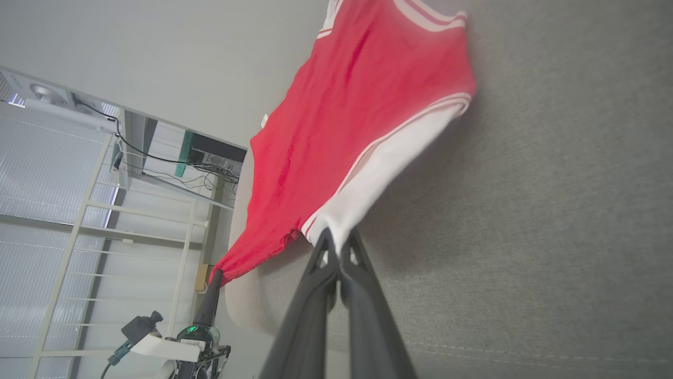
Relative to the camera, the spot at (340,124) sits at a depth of 27cm.
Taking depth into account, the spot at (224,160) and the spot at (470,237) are 170cm apart.
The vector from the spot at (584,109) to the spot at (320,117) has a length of 24cm.
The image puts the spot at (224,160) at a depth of 162cm.
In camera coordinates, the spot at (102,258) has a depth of 188cm.
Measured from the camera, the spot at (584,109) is 12cm away.
